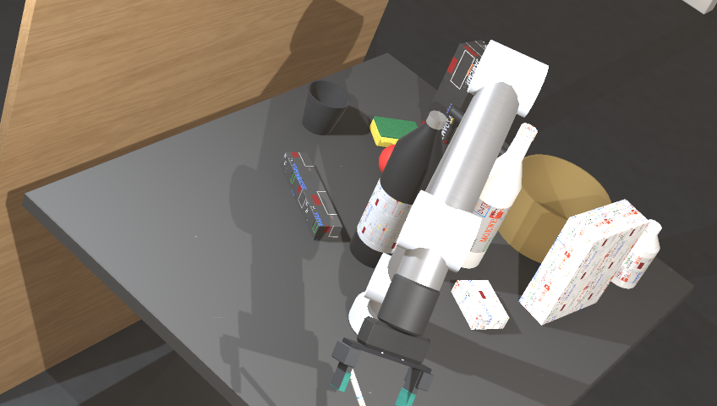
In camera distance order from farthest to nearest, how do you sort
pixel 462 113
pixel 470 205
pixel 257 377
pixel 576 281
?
pixel 462 113, pixel 576 281, pixel 257 377, pixel 470 205

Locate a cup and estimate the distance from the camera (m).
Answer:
[324, 106], 2.286 m

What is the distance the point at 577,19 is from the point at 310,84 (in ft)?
8.595

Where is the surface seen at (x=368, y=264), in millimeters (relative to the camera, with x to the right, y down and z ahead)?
(17, 107, 2088)

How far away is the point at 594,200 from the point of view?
2354mm

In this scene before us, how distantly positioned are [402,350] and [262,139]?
0.842 meters

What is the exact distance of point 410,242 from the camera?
1.499 meters

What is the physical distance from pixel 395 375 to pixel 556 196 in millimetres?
670

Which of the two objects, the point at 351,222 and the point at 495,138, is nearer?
the point at 495,138

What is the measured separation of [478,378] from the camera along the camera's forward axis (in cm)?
197.4

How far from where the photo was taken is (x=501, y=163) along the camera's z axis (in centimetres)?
206.7

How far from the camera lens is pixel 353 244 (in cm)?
210.0

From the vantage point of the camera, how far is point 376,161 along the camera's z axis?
2341mm

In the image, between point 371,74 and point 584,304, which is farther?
point 371,74

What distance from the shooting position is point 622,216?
2.100 meters

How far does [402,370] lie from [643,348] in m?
1.524

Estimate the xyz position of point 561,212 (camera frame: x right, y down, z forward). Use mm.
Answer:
(413, 20, 2420)

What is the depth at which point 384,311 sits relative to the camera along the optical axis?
150.7 cm

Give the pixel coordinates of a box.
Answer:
(310, 196)
